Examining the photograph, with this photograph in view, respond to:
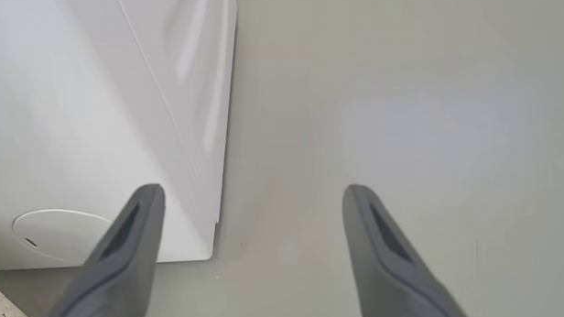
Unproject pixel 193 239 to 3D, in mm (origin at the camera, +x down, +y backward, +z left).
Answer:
(67, -376, 73)

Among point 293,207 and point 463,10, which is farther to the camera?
point 463,10

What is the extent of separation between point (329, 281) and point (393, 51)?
0.30 metres

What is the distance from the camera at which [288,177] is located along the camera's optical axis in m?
0.48

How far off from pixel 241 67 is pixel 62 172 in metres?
0.34

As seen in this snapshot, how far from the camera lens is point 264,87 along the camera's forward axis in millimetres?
561

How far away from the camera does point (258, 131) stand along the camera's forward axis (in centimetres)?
52.1

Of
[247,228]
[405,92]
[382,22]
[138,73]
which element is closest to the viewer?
[138,73]

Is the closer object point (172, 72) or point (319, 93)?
point (172, 72)

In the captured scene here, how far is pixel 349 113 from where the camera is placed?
52.0 cm

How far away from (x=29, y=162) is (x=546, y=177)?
43.7 cm

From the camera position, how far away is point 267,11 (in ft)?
2.15

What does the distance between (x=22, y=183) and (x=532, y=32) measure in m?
0.56

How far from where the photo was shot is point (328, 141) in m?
0.50

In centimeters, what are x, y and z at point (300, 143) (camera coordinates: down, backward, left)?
(-1.7, -50.3, -2.0)

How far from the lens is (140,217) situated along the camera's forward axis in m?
0.08

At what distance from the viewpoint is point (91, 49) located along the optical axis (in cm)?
21.3

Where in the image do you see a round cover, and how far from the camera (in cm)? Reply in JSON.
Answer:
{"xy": [59, 234], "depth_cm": 37.0}
